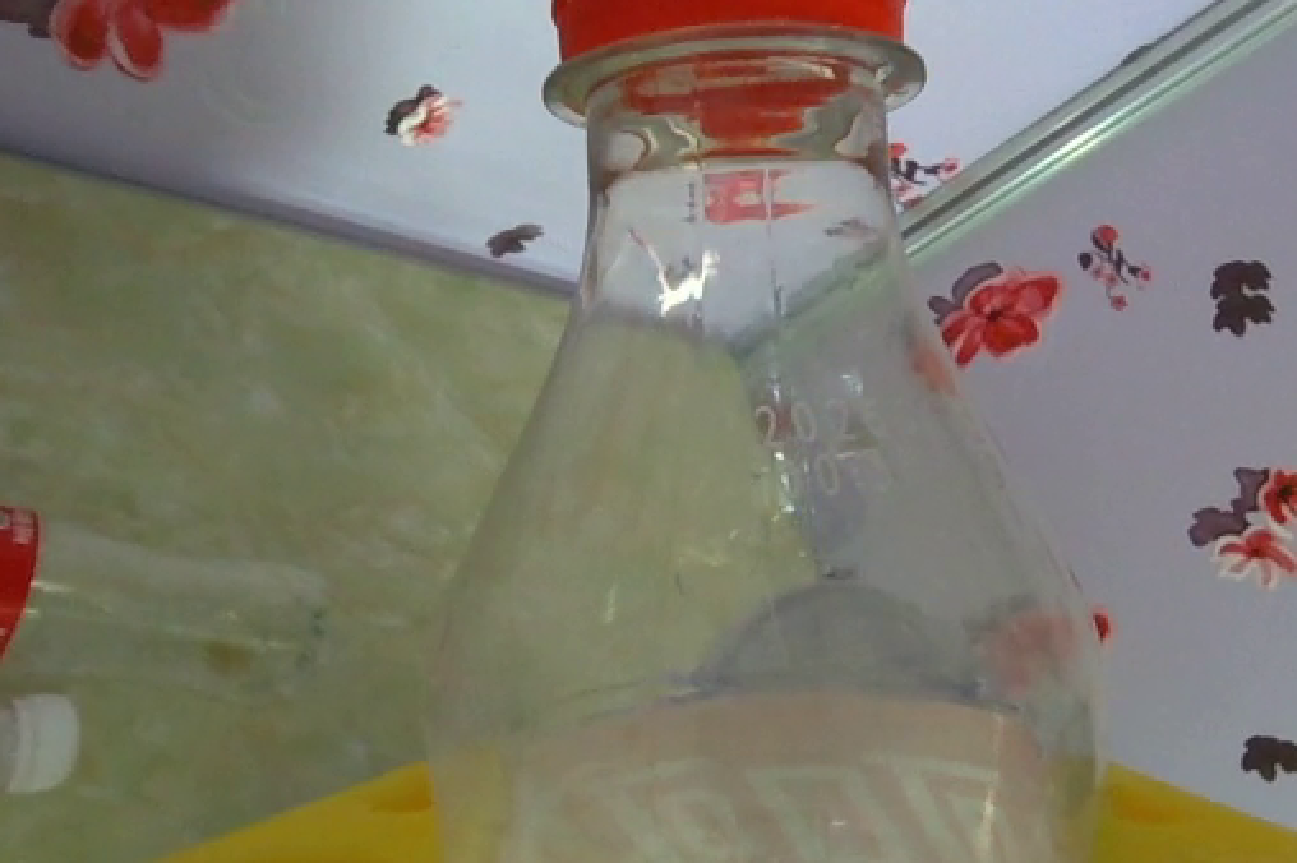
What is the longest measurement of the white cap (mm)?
The true length of the white cap, not its pixel size, is 31 mm.
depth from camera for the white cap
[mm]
In camera coordinates, the white cap has a depth of 338 mm.
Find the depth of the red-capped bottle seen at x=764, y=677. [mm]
Measured from the camera, the red-capped bottle seen at x=764, y=677 is 68 mm away.
